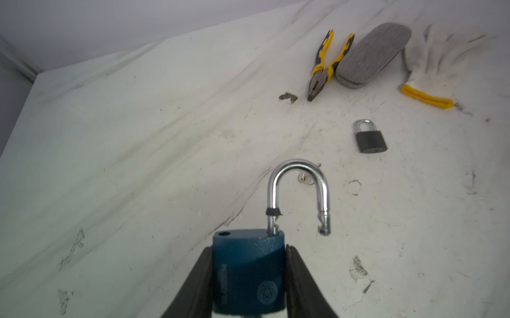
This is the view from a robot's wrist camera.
Question: If you crop this photo a little at a time from the top edge, which of the white knit glove or the padlock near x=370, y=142 gets cut off first?
Answer: the white knit glove

Question: Imagine wiping the image blank with a sideways stroke beginning at the right border. Does the padlock vanish ahead of the centre point?
Answer: yes

Question: Ranking the objects by how close they appear to the image's bottom edge, closest first, does the grey pouch rank above the padlock?
Answer: no

Question: If the image were mistakenly rotated a full 360 degrees, which side of centre would the grey pouch land on, right or left?
Answer: right

